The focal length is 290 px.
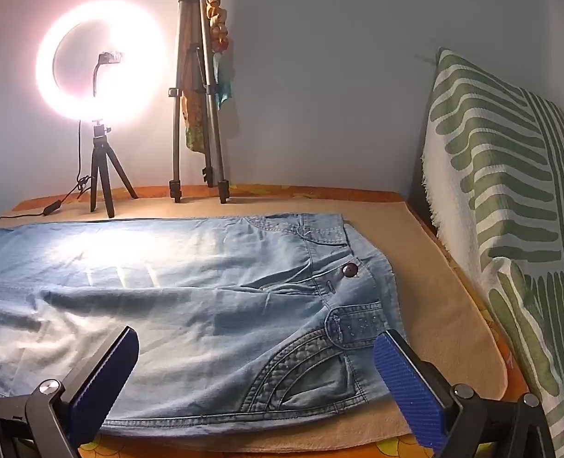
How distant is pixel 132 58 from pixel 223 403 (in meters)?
0.665

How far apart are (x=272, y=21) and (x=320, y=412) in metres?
0.682

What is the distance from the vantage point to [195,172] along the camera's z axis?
681mm

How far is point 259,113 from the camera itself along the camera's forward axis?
618 mm

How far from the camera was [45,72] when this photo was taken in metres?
0.432

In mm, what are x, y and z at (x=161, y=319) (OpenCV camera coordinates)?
(-151, 114, 324)

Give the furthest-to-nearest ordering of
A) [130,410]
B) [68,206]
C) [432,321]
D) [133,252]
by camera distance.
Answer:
[68,206], [133,252], [432,321], [130,410]

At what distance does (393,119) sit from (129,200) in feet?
2.214

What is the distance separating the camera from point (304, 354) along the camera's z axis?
0.933 feet

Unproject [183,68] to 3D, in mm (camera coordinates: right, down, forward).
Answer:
(-187, -324, 478)

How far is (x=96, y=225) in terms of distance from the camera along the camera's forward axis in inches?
20.14

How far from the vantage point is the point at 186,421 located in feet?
0.681

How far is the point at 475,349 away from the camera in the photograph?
30.4cm

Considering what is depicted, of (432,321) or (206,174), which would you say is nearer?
(432,321)

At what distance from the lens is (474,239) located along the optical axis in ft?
1.532

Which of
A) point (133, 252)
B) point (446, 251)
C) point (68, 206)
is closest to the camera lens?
point (133, 252)

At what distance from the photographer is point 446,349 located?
309mm

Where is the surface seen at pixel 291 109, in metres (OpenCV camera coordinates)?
(0.026, -0.275, 0.617)

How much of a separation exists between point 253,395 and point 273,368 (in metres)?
0.037

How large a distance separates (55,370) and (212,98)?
528 millimetres

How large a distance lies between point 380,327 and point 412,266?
179 mm

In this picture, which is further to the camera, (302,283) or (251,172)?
(251,172)

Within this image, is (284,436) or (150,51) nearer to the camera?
(284,436)
